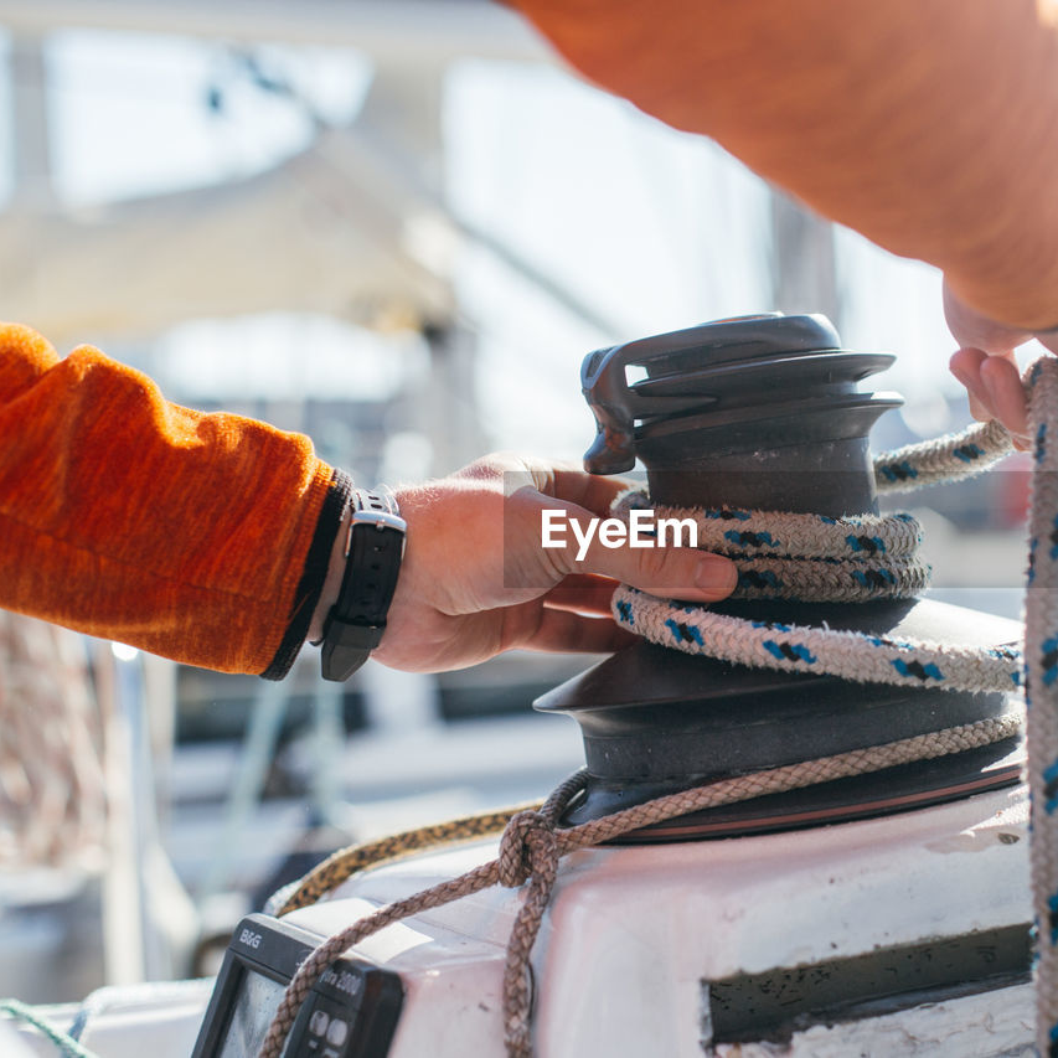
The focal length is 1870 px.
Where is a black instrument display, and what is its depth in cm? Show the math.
Location: (325, 1011)
Opposite edges: (213, 987), (400, 1012)
Size in pixels = sqrt((400 - 213)^2 + (1012 - 987)^2) = 189 px
Actual size: about 7.4 cm
Distance from the camera = focal length * actual size / size in pixels = 1870 * 7.4 / 189 = 73.2 cm
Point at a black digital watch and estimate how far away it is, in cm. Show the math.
Location: (365, 583)
Opposite edges: (339, 680), (385, 488)
Size in pixels = sqrt((385 - 339)^2 + (680 - 488)^2) = 197 px
Actual size: about 8.6 cm
Distance from the camera = focal length * actual size / size in pixels = 1870 * 8.6 / 197 = 81.6 cm
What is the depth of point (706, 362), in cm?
76.8
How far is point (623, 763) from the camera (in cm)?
77.8
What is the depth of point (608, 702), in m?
0.757
